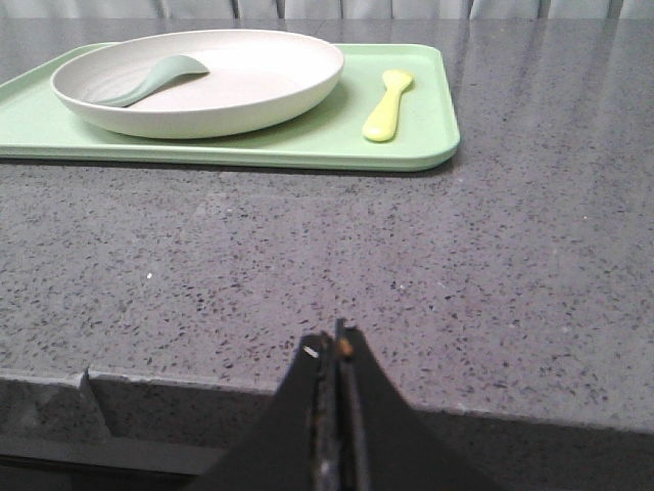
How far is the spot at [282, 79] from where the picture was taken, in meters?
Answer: 0.455 meters.
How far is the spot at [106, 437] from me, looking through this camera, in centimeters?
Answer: 19.5 centimeters.
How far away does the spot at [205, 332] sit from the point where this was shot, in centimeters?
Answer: 20.0 centimeters.
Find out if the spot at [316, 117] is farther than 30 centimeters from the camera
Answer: Yes.
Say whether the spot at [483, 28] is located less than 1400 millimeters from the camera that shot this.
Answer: Yes.
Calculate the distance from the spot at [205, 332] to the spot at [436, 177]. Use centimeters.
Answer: 17.2 centimeters.
